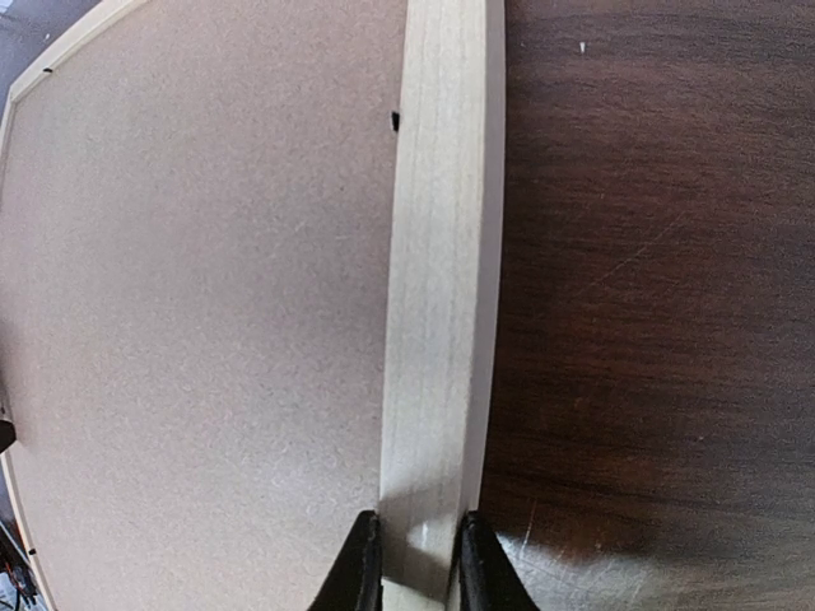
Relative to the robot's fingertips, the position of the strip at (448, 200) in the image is higher.
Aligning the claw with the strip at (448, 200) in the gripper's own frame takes 0.2 in to the right and 2.8 in up.
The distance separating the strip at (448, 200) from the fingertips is 3.0 in.
